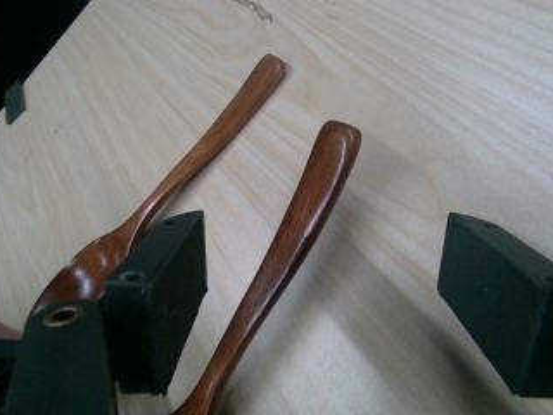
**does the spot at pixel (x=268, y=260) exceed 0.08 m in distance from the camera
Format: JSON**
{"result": true}

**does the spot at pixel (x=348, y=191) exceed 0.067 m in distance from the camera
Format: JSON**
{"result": true}

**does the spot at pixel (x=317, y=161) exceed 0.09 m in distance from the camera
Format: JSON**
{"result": true}

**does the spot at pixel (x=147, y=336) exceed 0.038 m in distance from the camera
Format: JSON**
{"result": true}

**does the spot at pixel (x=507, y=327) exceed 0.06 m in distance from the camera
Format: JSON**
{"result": true}

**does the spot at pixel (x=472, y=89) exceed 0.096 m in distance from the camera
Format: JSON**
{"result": true}

